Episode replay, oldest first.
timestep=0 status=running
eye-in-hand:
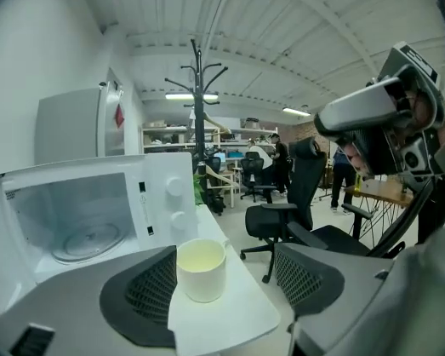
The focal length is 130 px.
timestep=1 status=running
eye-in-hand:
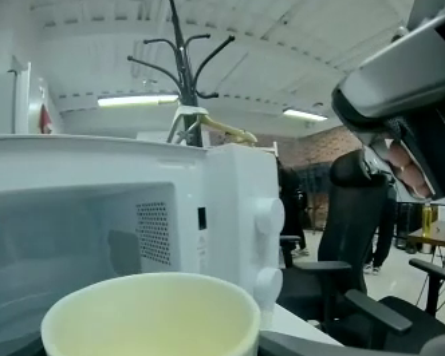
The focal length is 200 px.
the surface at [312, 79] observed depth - 3.72 metres
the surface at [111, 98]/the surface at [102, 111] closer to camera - the surface at [111, 98]
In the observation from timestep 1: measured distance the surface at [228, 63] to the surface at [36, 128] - 3.06 metres
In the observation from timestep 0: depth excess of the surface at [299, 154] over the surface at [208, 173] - 0.20 metres
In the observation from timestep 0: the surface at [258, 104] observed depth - 3.75 metres
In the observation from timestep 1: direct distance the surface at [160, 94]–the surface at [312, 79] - 2.69 metres
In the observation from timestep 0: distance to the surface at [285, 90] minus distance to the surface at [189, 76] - 0.58 metres
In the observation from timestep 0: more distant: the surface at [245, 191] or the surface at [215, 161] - the surface at [245, 191]
